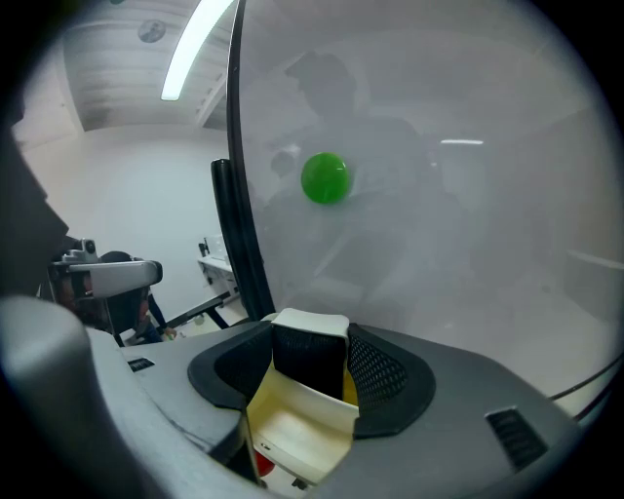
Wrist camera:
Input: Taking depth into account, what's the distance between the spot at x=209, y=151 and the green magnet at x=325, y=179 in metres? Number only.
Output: 2.898
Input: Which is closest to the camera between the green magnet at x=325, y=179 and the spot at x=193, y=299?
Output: green magnet at x=325, y=179
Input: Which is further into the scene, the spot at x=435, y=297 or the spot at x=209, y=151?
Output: spot at x=209, y=151
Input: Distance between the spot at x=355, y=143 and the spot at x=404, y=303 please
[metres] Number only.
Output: 0.104
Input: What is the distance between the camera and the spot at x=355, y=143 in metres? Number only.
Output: 0.073
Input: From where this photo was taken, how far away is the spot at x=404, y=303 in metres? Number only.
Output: 0.084
